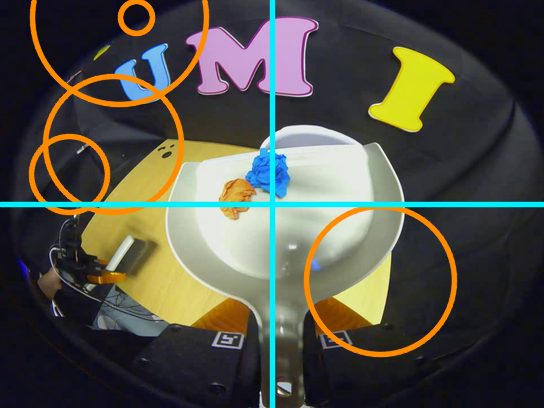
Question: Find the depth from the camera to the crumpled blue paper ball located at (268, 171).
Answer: around 169 mm

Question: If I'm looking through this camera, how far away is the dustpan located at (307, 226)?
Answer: around 153 mm

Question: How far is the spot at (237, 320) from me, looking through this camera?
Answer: around 84 mm

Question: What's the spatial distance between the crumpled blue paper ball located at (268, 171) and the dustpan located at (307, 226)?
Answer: around 68 mm

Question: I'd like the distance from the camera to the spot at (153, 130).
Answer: around 577 mm

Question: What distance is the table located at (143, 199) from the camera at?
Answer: around 450 mm

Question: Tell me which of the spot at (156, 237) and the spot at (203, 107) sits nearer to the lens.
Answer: the spot at (156, 237)

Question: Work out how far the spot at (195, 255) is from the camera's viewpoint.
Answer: around 138 mm

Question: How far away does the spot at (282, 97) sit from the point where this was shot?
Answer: around 407 mm

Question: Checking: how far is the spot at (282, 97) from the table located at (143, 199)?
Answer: around 515 mm

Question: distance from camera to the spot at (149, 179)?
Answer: around 497 mm

